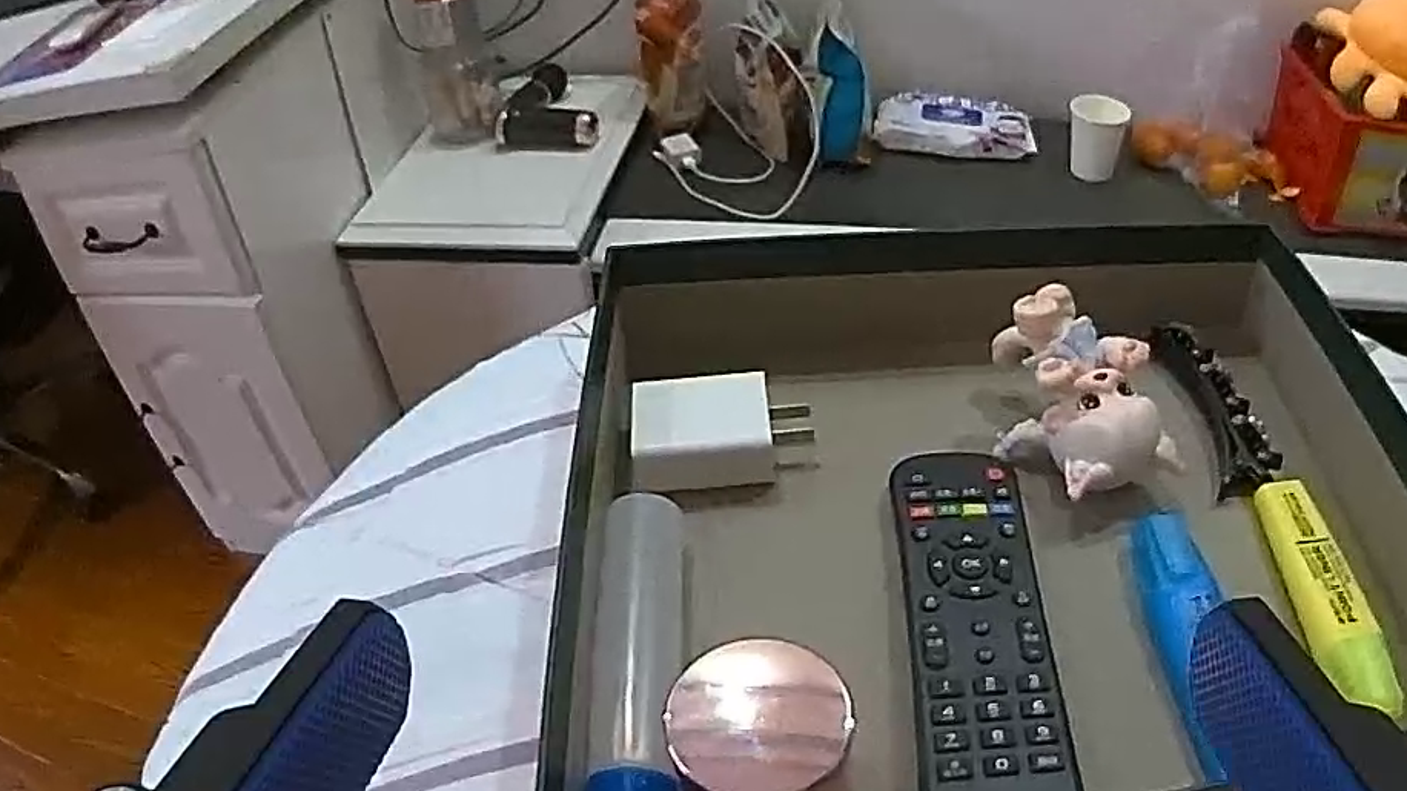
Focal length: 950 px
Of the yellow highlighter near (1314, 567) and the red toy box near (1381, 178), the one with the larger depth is the red toy box.
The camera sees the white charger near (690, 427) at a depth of 13 inches.
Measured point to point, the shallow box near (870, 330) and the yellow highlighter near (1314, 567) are 8 inches apart.
